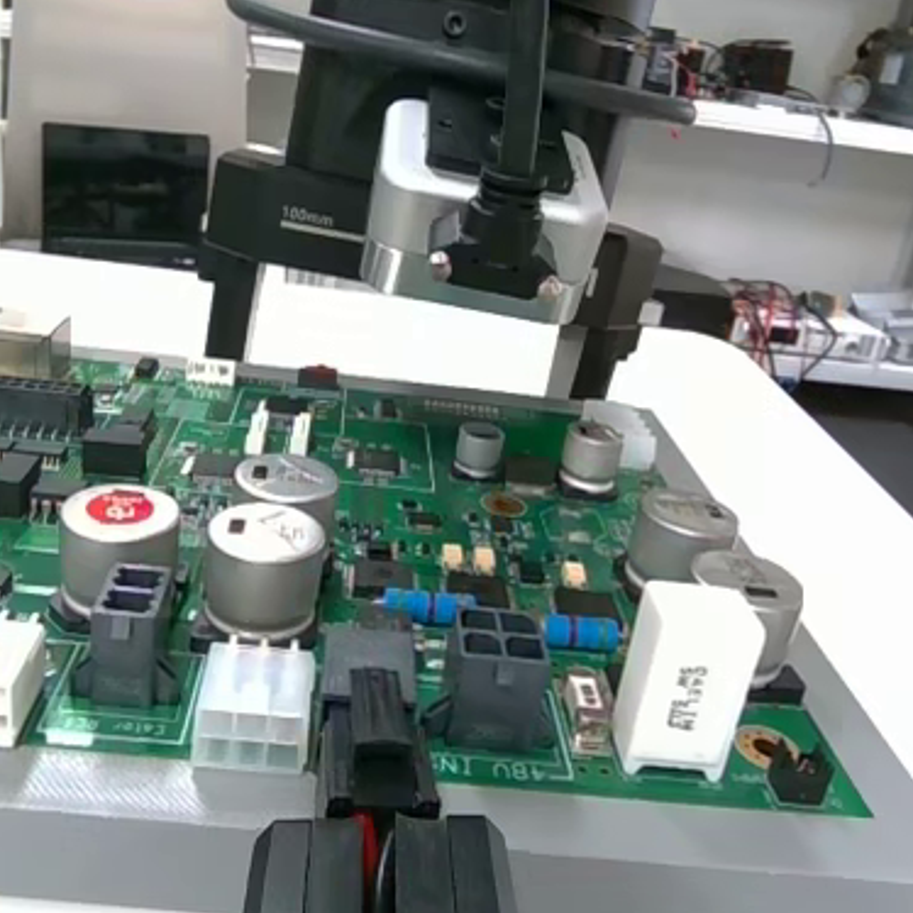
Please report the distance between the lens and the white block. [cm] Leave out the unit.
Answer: 12.8
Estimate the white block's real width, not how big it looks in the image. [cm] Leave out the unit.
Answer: 1.6
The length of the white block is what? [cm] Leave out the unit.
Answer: 2.6
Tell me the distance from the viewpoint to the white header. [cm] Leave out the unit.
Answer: 12.3
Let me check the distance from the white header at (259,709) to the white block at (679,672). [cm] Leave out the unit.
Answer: 5.6
